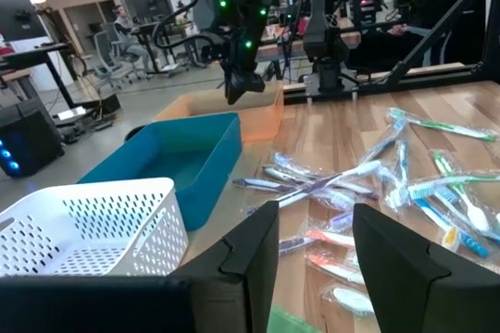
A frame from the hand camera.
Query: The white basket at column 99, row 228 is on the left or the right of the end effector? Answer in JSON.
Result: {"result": "left"}
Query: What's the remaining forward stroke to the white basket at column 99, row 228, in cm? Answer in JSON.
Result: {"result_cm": 23.1}
